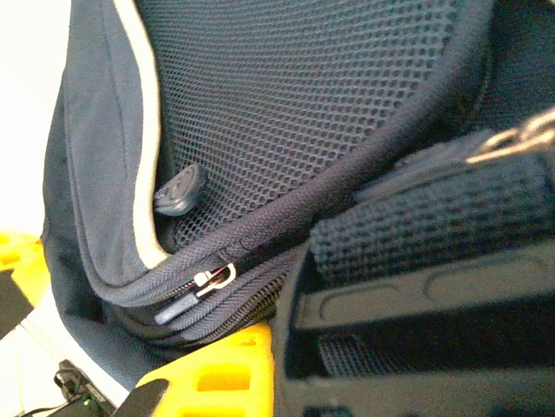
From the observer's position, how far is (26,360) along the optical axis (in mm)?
659

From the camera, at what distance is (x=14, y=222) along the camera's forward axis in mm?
573

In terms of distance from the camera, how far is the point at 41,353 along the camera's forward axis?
0.603 meters

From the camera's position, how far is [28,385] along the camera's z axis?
0.679 m

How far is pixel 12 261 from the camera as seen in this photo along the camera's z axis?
0.189 m

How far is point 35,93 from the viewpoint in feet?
1.453

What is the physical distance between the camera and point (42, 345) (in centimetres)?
59.6

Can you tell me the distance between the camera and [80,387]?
510 mm

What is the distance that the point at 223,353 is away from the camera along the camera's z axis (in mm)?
74

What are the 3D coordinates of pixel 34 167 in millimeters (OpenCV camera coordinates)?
(-355, -59, 486)
